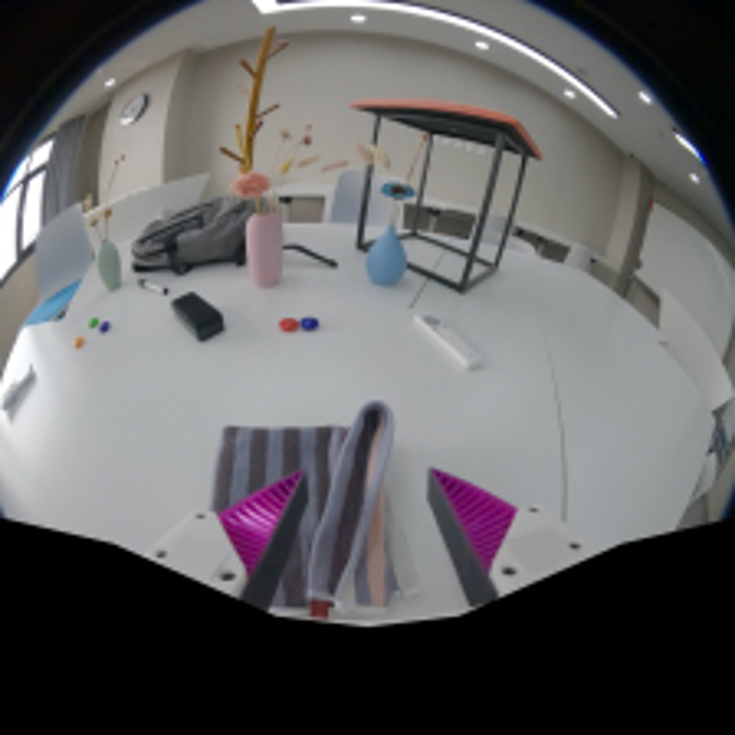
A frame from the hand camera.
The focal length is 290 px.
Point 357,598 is 2.1 centimeters above the table.
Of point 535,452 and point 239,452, point 535,452 is lower.
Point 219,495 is 2.2 centimeters above the table.
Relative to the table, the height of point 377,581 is 2.2 centimeters.
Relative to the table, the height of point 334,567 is 2.9 centimeters.
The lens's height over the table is 25.6 centimeters.
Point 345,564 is 2.7 centimeters above the table.
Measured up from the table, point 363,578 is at 2.2 centimeters.
